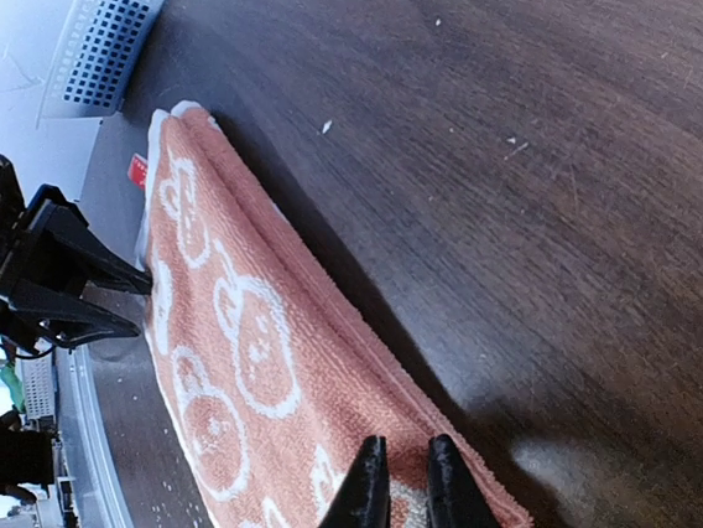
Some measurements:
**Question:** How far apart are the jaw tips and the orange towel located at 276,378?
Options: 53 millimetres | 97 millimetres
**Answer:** 53 millimetres

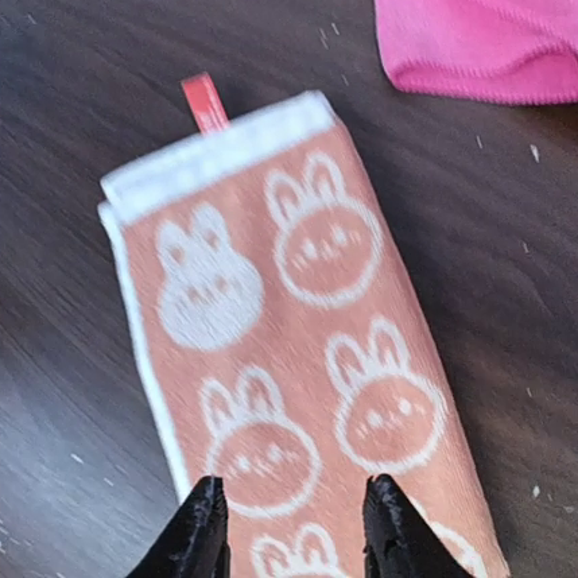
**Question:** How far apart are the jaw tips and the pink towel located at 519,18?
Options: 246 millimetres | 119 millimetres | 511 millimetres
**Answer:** 246 millimetres

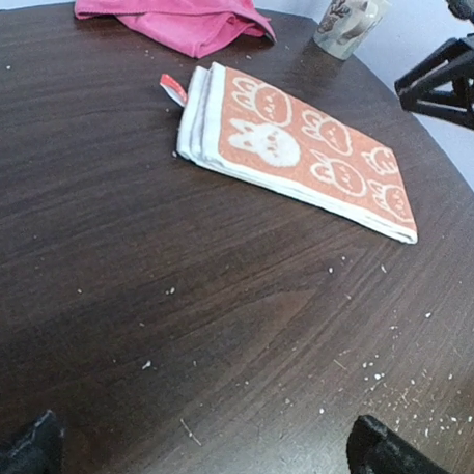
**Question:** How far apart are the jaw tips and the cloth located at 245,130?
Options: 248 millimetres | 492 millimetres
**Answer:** 248 millimetres

